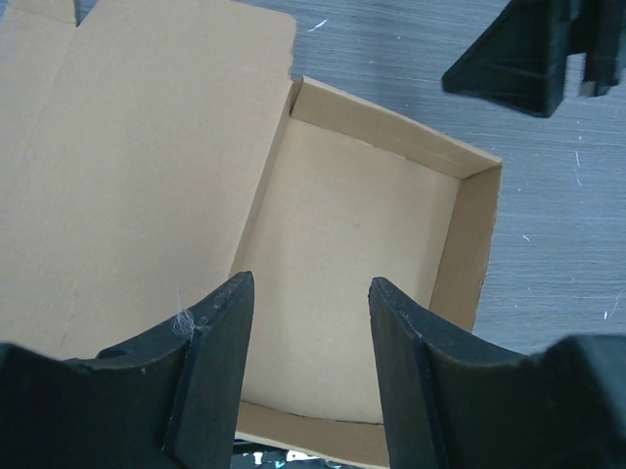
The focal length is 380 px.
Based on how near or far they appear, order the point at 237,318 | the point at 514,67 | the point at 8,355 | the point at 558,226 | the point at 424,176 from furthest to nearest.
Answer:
the point at 558,226 > the point at 424,176 > the point at 514,67 > the point at 237,318 > the point at 8,355

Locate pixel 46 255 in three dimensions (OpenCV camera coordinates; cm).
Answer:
(-20.8, 1.5, 29.5)

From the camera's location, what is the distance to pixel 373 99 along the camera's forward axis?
0.368 m

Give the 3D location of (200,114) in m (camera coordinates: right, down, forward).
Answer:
(-0.085, -0.091, 0.286)

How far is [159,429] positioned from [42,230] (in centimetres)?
29.9

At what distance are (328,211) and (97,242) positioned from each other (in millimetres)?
192

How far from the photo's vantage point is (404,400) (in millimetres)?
91

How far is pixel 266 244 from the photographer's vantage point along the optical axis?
0.333 metres

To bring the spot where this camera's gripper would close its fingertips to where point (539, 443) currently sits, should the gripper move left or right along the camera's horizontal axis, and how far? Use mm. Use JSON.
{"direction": "right", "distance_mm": 28}

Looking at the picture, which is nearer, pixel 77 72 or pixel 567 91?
pixel 77 72

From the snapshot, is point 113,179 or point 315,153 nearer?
point 113,179

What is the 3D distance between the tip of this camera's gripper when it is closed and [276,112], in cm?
17.8

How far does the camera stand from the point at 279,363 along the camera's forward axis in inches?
12.83

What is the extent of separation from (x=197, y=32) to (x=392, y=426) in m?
0.305

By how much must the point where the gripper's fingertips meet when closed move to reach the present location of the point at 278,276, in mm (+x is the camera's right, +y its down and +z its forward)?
(-28, 17, 183)

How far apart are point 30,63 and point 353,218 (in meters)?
0.296

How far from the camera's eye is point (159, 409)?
63mm

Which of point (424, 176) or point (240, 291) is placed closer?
point (240, 291)

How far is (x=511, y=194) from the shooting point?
0.392 metres

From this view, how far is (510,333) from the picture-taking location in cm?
37.7

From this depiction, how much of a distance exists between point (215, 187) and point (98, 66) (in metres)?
0.148

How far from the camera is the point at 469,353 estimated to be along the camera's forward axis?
75 millimetres

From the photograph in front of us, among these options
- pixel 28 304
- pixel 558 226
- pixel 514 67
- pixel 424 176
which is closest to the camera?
pixel 514 67

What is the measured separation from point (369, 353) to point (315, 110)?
21.9 centimetres

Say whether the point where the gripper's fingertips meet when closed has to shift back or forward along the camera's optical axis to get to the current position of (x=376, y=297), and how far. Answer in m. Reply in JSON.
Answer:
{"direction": "back", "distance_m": 0.019}

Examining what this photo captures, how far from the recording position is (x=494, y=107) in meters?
0.398

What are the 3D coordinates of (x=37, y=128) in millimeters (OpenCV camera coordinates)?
(-220, -86, 302)
